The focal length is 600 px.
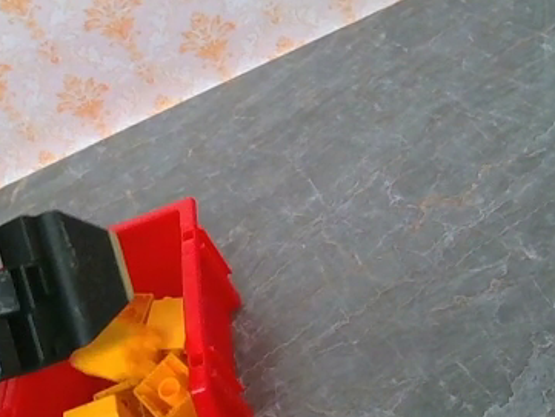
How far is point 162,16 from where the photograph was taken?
59.4cm

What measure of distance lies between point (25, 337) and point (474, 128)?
13.63 inches

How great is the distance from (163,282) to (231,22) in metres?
0.309

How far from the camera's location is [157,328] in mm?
377

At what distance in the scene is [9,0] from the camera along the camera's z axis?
0.553 metres

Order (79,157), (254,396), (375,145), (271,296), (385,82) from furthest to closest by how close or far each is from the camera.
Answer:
(79,157)
(385,82)
(375,145)
(271,296)
(254,396)

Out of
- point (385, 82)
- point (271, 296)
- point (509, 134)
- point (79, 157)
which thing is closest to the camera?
point (271, 296)

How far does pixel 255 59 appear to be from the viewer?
2.089 ft

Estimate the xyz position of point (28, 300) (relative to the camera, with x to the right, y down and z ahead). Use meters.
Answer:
(-0.104, 0.038, 0.244)

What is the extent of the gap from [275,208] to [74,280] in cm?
23.4

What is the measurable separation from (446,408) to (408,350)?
42 millimetres

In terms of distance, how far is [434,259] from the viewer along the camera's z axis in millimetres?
386

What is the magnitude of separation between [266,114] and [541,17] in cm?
24.3

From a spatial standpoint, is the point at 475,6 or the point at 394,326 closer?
the point at 394,326

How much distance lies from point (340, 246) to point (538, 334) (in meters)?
0.141

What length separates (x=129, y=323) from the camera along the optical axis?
1.238ft

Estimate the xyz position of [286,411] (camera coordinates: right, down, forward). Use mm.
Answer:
(5, 120, 347)

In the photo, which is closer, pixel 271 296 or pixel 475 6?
pixel 271 296

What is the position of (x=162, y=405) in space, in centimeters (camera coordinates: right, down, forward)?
(-6.6, 11.2, 33.3)

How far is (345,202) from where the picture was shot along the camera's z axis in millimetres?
447

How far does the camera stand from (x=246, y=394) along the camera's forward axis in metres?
0.364

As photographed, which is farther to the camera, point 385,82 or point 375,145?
point 385,82

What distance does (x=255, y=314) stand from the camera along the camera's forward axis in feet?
1.323
